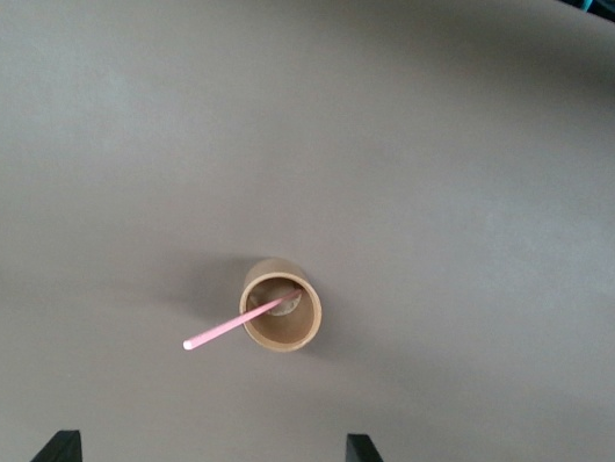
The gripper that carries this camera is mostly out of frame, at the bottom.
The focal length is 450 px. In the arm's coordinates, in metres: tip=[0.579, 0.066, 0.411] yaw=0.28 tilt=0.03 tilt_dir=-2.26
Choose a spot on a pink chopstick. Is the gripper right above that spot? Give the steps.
Pink chopstick: pixel (219, 330)
Spot straight below the gripper: (241, 301)
Offset right in the picture ~ -0.019 m
Offset up in the picture ~ -0.020 m
Picture right, in the arm's axes = (cos(yaw), sin(yaw)) = (cos(0.28), sin(0.28)) = (0.961, 0.276)
Picture up, in the arm's axes = (-sin(yaw), cos(yaw)) = (-0.276, 0.961)
Move = offset right * picture right + offset up * picture up = -0.019 * (0.961, 0.276) + (-0.020) * (-0.276, 0.961) = (-0.013, -0.024) m
New position = tip + move = (0.579, 0.066) + (-0.013, -0.024) = (0.566, 0.042) m
Distance to move = sqrt((-0.013)**2 + (-0.024)**2) = 0.027 m
Lined up (within 0.02 m)? 0.027 >= 0.02, so no
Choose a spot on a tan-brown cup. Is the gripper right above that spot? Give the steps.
Tan-brown cup: pixel (287, 331)
Spot straight below the gripper: (241, 301)
Offset right in the picture ~ 0.049 m
Offset up in the picture ~ -0.043 m
Picture right, in the arm's axes = (cos(yaw), sin(yaw)) = (cos(0.28), sin(0.28)) = (0.961, 0.276)
Picture up, in the arm's axes = (-sin(yaw), cos(yaw)) = (-0.276, 0.961)
Move = offset right * picture right + offset up * picture up = 0.049 * (0.961, 0.276) + (-0.043) * (-0.276, 0.961) = (0.059, -0.028) m
New position = tip + move = (0.579, 0.066) + (0.059, -0.028) = (0.638, 0.038) m
Distance to move = sqrt(0.059**2 + (-0.028)**2) = 0.065 m
Lined up (within 0.02 m)? 0.065 >= 0.02, so no
